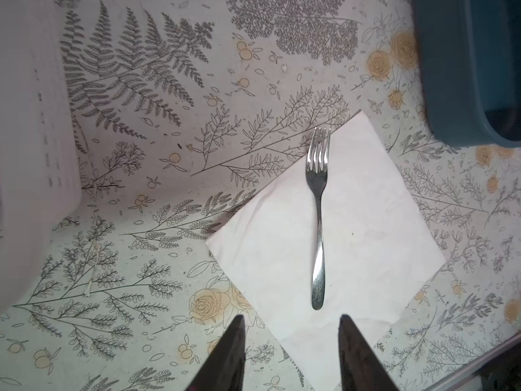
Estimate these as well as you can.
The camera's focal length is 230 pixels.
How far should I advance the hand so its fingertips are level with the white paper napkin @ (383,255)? 0.134 metres.
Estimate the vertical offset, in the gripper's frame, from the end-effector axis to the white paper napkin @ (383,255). Down by 0.078 metres.
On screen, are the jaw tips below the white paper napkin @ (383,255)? Yes.
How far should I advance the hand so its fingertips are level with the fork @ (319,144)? 0.165 metres.
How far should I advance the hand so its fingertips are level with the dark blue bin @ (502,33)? 0.281 metres.
